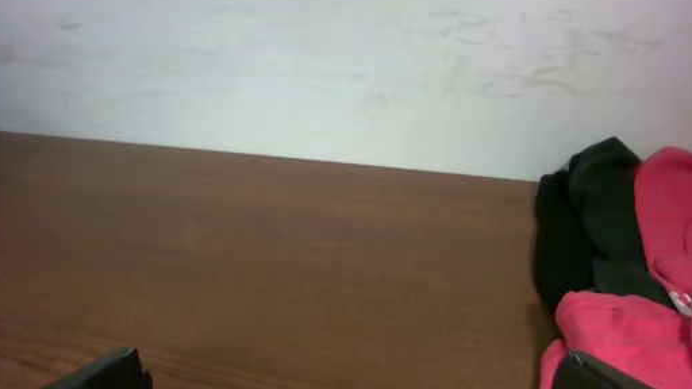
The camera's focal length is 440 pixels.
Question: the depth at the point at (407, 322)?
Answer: 347 mm, roughly.

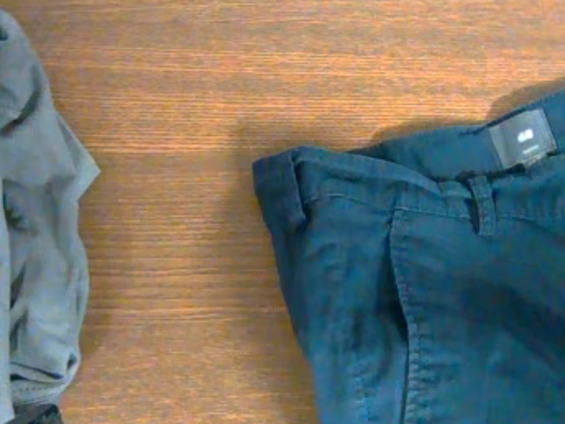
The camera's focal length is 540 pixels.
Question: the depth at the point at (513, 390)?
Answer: 302 mm, roughly.

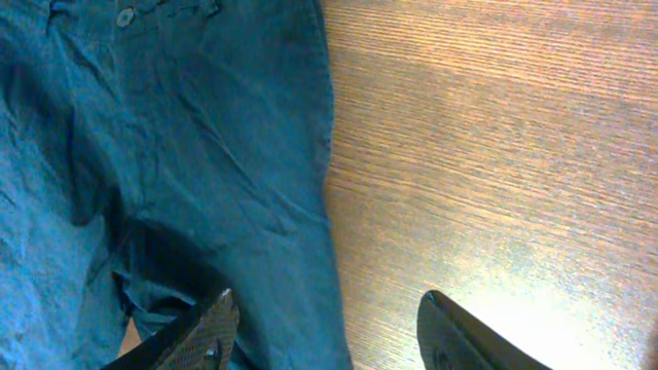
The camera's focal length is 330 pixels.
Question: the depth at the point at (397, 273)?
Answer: 261 mm, roughly.

